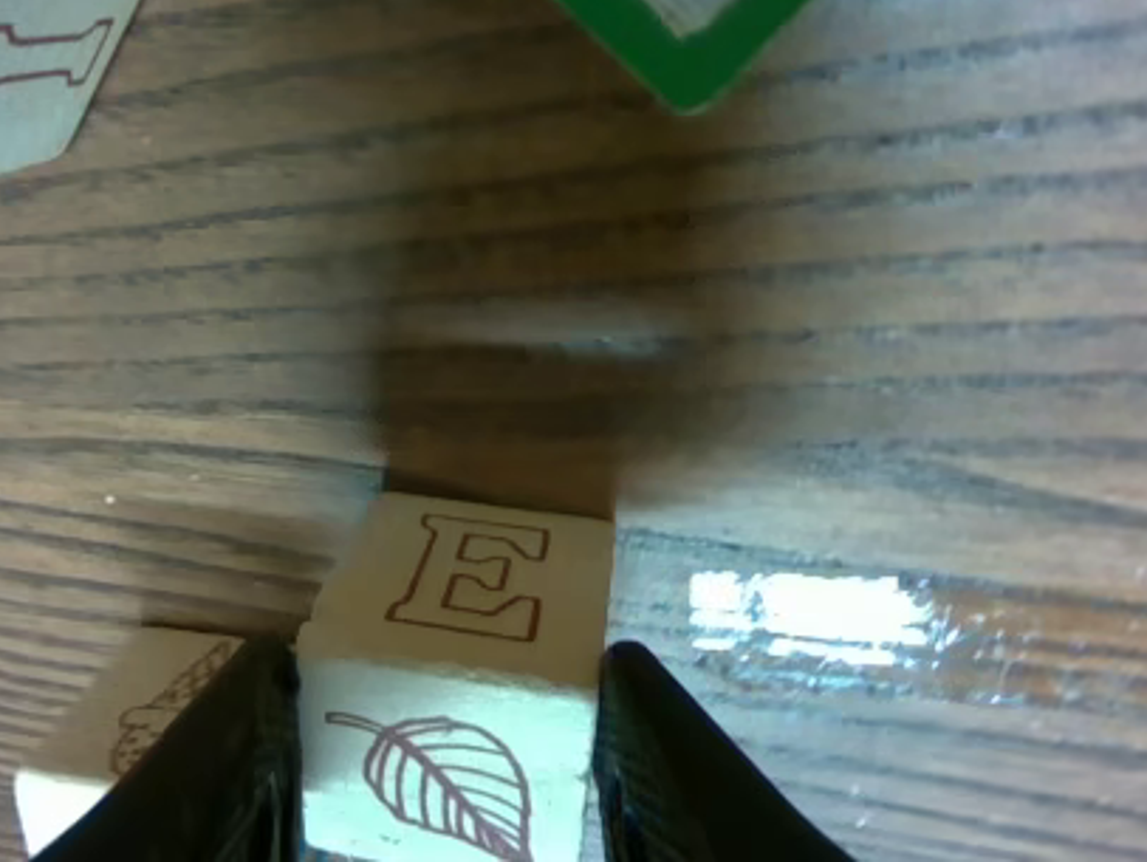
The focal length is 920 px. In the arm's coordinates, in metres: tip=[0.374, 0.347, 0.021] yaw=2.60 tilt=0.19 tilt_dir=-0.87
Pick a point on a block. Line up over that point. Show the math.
Block: at (453, 640)
Where the gripper would land: (470, 685)
Offset right in the picture ≈ -0.001 m
Offset up in the picture ≈ 0.006 m
Picture right, in the arm's axes = (cos(yaw), sin(yaw)) = (cos(2.60), sin(2.60)) = (-0.857, 0.516)
Picture up, in the arm's axes = (-sin(yaw), cos(yaw)) = (-0.516, -0.857)
Move = offset right × picture right + offset up × picture up = -0.001 × (-0.857, 0.516) + 0.006 × (-0.516, -0.857) = (-0.002, -0.006) m
Goal = tip + move = (0.374, 0.347) + (-0.002, -0.006) = (0.372, 0.341) m
Distance to move = √((-0.002)² + (-0.006)²) = 0.006 m
Lined up to begin with (within 0.02 m)? 0.006 < 0.02, so yes
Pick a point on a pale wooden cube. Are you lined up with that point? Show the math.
Pale wooden cube: at (170, 662)
Where the gripper would land: (470, 685)
Offset right in the picture ≈ -0.046 m
Offset up in the picture ≈ -0.021 m, after correcting for the viewing angle (in raw pixels, the point is above the landing spot)
Picture right, in the arm's axes = (cos(yaw), sin(yaw)) = (cos(2.60), sin(2.60)) = (-0.857, 0.516)
Picture up, in the arm's axes = (-sin(yaw), cos(yaw)) = (-0.516, -0.857)
Move = offset right × picture right + offset up × picture up = -0.046 × (-0.857, 0.516) + (-0.021) × (-0.516, -0.857) = (0.050, -0.006) m
Goal = tip + move = (0.374, 0.347) + (0.050, -0.006) = (0.424, 0.341) m
Distance to move = √(0.050² + (-0.006)²) = 0.050 m
Lined up (within 0.02 m)? 0.050 ≥ 0.02, so no
